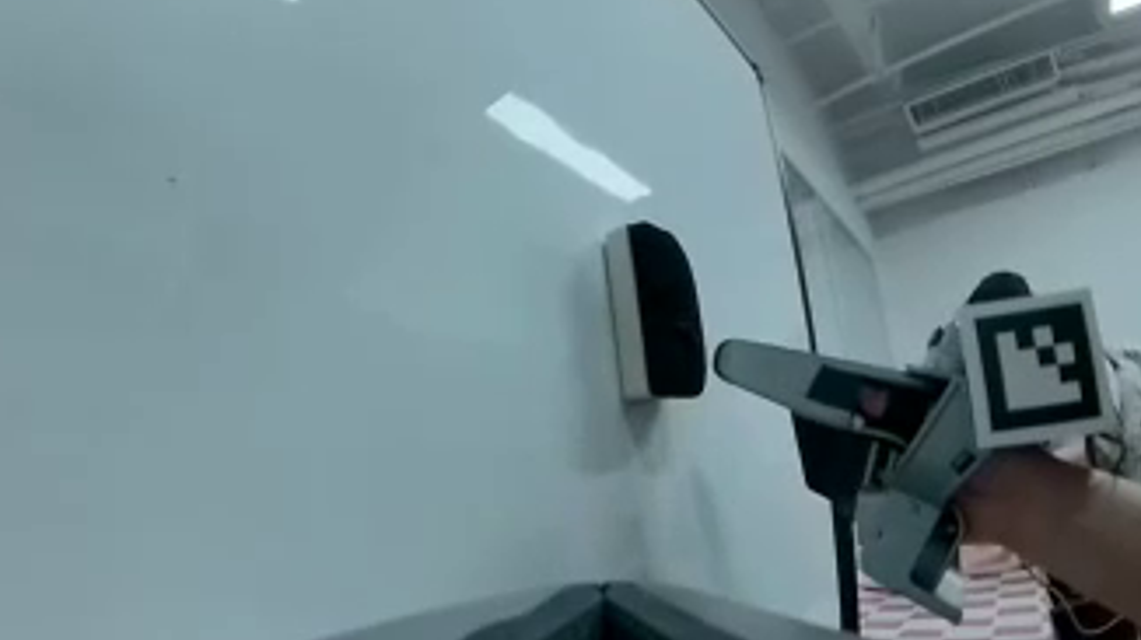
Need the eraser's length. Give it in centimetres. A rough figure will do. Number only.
11
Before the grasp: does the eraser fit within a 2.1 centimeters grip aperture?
No.
